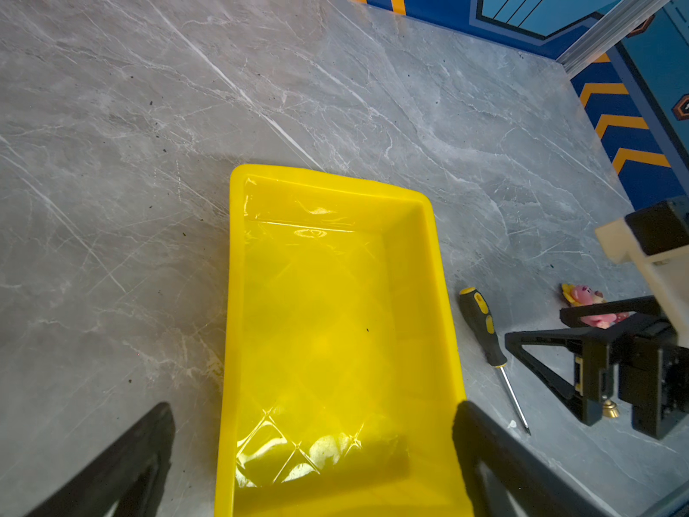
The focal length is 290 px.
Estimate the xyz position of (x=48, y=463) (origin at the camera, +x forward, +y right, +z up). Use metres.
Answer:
(0.170, -0.191, -0.124)

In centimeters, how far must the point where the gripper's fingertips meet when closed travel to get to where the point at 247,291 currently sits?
17.5

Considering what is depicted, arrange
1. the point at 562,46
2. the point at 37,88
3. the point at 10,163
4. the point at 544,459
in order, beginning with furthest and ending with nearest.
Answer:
the point at 562,46
the point at 544,459
the point at 37,88
the point at 10,163

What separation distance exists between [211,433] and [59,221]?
0.645ft

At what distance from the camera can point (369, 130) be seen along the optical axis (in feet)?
1.247

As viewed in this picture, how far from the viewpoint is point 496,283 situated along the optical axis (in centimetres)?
39.0

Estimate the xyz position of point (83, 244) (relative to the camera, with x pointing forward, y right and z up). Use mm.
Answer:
(211, -208, 10)

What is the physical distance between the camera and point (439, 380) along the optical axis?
240 mm

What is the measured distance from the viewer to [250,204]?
24.2 cm

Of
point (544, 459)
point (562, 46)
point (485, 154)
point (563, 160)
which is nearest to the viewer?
point (544, 459)

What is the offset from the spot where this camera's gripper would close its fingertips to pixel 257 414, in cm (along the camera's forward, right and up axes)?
(13.3, -6.0, -6.7)

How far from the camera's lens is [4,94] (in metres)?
0.215

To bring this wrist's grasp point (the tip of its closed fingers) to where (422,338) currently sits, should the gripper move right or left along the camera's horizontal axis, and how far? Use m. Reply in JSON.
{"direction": "right", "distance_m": 0.076}

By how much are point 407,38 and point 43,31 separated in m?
0.472

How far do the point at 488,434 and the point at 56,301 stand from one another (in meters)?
0.275

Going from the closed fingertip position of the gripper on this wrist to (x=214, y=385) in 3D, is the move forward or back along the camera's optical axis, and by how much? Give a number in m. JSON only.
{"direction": "forward", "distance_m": 0.129}

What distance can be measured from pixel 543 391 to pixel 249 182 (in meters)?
0.396

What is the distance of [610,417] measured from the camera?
0.384m

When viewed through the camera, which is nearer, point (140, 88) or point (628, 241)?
point (628, 241)

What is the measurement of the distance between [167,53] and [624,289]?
2.330 feet

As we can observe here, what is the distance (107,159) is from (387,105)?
1.117 feet

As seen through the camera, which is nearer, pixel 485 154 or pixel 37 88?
pixel 37 88

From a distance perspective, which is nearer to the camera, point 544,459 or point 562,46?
point 544,459

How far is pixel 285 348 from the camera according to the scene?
0.821ft

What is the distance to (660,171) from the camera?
24.64 inches

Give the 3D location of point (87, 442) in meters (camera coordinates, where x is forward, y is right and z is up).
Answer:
(0.181, -0.174, -0.116)

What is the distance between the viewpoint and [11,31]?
0.760 ft
